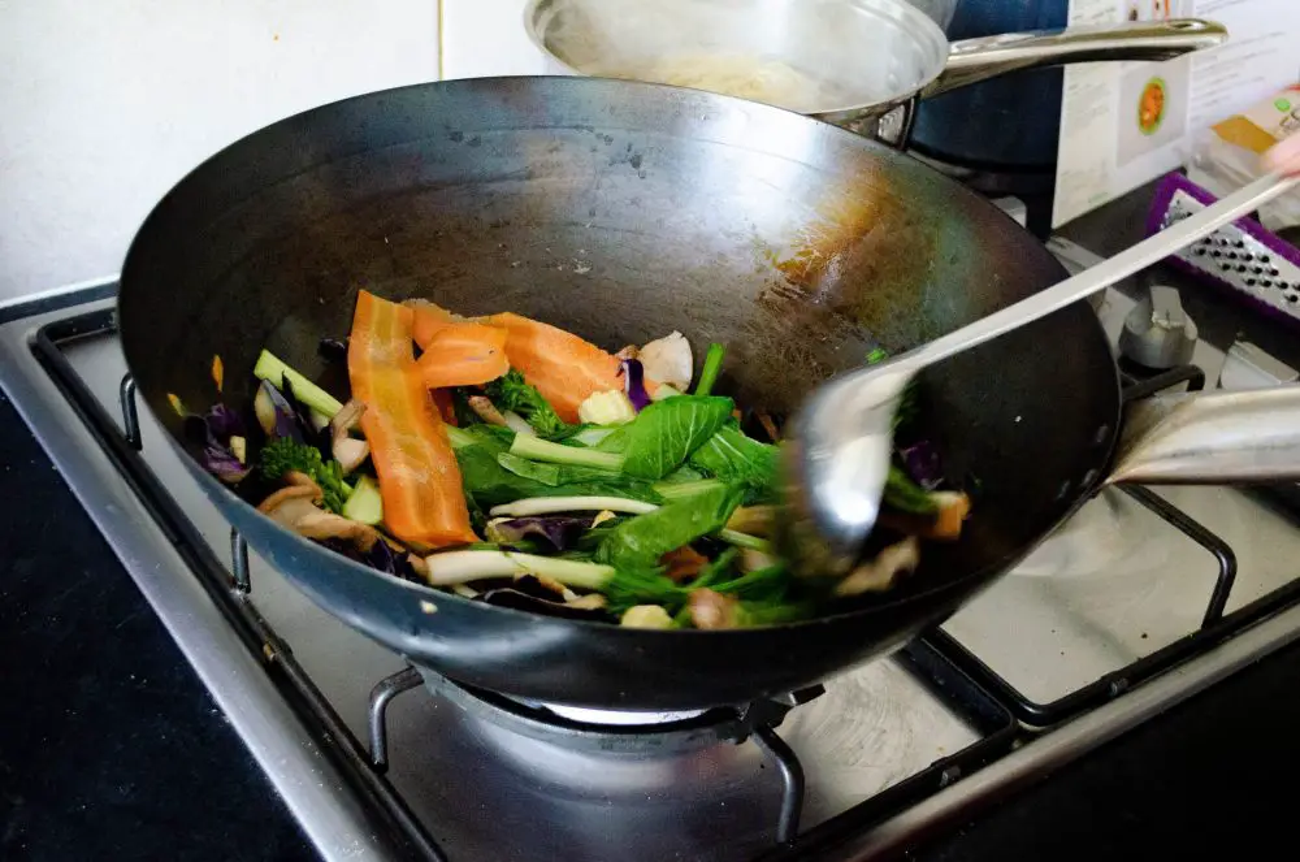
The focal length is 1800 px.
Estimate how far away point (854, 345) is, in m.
0.66
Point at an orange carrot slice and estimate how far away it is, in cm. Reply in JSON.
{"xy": [404, 428], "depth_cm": 61.2}
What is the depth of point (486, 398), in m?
0.66
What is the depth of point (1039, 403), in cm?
57.2
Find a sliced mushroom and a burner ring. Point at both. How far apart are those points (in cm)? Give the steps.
Sliced mushroom: pixel (311, 516), depth ≈ 55.5 cm
Burner ring: pixel (614, 732), depth ≈ 55.0 cm
Difference in the image plane ≈ 11.5 cm
Depth difference = 55.5 - 55.0 = 0.5 cm
Distance = sqrt(difference in the image plane^2 + depth difference^2) = sqrt(11.5^2 + 0.5^2) = 11.5 cm
